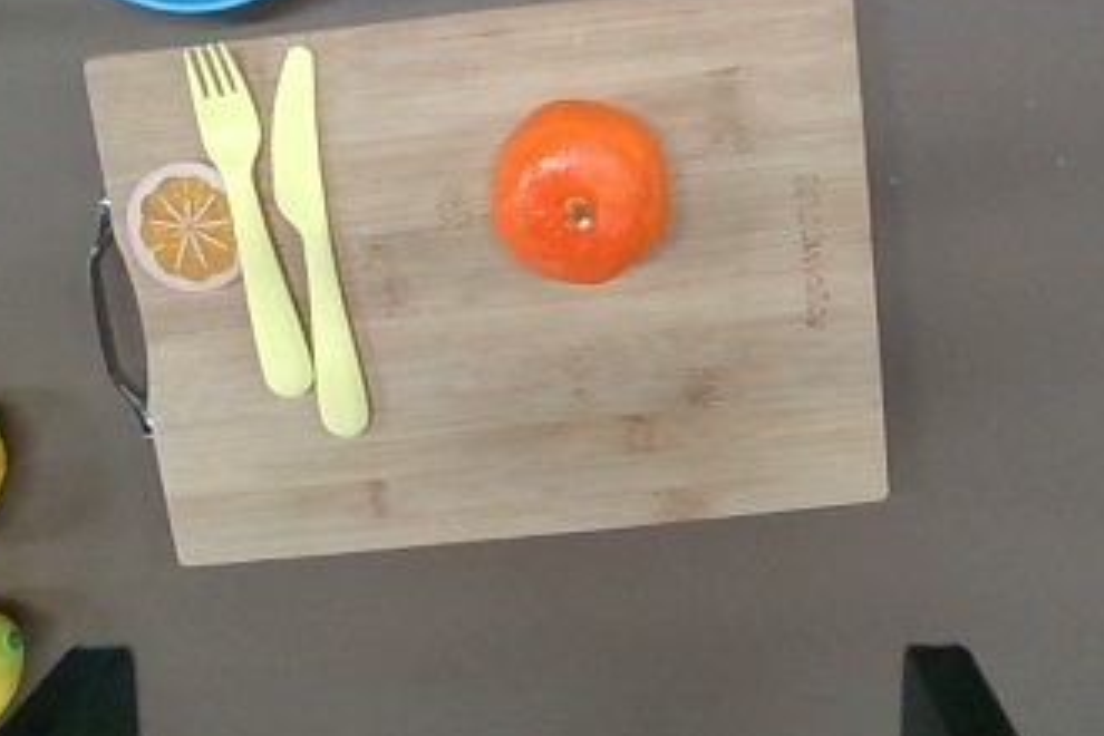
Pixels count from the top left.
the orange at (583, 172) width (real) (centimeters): 6.8
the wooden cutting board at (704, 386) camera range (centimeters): 57.5
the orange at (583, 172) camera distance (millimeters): 502
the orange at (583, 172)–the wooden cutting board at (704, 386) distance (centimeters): 13.0
